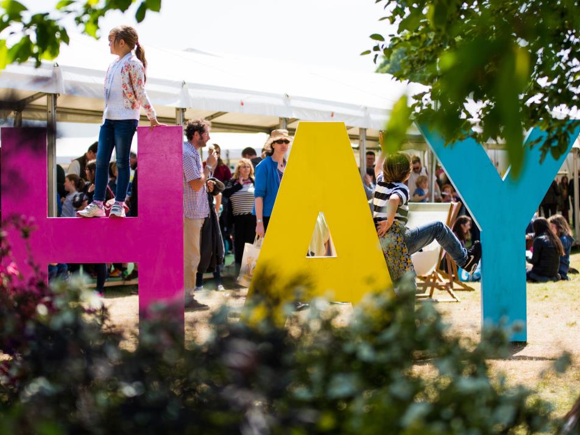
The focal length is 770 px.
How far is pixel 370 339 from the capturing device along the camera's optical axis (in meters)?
1.94

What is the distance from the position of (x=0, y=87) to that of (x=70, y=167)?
266 cm

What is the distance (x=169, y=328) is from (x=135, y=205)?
21.6 feet

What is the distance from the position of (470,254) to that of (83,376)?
15.3ft

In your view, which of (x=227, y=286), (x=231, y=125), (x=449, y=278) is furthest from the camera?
(x=231, y=125)

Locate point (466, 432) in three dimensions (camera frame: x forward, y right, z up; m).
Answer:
(1.58, 0.36, -0.44)

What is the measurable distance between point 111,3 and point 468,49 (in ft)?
7.56

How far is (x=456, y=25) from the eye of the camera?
6.12ft

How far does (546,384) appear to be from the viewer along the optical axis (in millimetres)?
3518

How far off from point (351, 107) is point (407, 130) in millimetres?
10849

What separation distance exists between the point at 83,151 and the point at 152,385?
560 inches

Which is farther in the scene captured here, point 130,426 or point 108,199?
point 108,199

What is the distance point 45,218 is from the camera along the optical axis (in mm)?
4865

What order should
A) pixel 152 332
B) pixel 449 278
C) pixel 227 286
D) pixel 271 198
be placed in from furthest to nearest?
pixel 449 278
pixel 271 198
pixel 227 286
pixel 152 332

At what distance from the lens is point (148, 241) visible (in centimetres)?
492

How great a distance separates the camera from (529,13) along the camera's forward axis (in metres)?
1.58

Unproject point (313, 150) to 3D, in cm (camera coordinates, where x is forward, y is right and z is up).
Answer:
(543, 16, 47)

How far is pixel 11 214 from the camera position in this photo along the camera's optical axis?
260cm

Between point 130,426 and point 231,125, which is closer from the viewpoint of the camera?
point 130,426

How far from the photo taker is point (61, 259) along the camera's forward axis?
493cm

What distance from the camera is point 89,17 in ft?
11.2

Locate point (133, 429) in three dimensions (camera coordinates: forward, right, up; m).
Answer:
(1.54, -0.31, -0.42)

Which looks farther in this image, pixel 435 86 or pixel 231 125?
pixel 231 125
